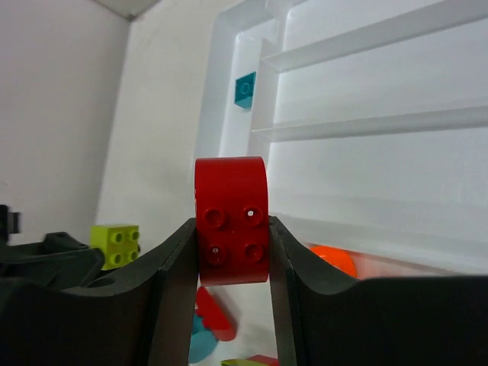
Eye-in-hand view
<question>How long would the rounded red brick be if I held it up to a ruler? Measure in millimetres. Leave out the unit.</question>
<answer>55</answer>
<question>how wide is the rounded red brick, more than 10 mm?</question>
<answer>Yes</answer>
